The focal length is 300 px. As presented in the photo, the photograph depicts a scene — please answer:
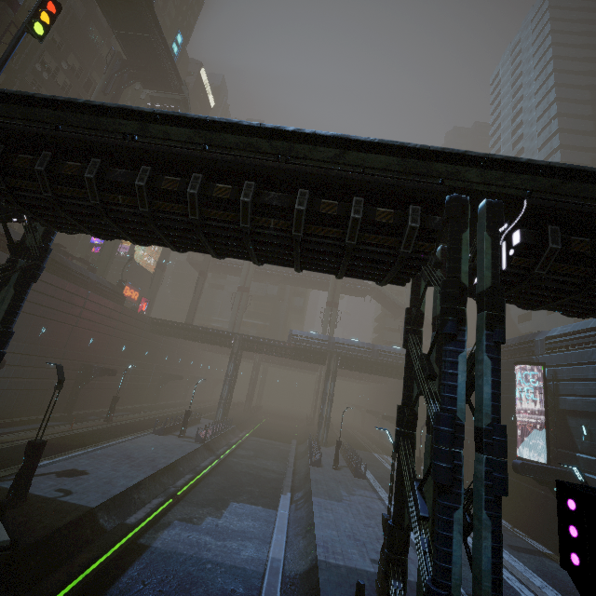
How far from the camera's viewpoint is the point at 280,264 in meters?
9.31

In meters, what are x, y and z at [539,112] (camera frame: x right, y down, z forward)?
(39.69, -30.51, 48.94)

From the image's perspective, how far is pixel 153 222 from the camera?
26.3 feet

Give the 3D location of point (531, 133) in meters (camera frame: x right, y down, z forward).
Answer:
(39.26, -27.66, 50.16)

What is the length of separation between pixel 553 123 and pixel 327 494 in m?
59.6

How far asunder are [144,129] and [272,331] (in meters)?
60.4

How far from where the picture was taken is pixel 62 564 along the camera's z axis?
10.7m

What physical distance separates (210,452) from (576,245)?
3072 cm

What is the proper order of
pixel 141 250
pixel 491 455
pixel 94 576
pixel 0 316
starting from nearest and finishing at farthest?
pixel 491 455, pixel 0 316, pixel 94 576, pixel 141 250

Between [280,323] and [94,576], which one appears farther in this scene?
[280,323]

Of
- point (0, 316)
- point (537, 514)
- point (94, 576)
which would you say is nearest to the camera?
point (0, 316)

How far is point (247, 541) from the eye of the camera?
14.9 m

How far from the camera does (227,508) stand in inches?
711

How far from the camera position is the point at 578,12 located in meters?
50.9

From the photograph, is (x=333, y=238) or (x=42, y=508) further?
(x=42, y=508)

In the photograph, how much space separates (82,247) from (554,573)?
54428mm

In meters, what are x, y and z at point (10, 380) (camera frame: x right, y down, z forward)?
(-22.70, 6.51, 23.55)

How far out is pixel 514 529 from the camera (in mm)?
20797

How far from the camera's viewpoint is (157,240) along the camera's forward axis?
919 centimetres

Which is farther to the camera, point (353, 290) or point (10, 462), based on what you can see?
point (353, 290)

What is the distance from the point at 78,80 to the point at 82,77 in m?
0.73

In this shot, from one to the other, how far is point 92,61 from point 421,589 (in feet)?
197

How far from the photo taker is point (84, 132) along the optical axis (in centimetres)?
772
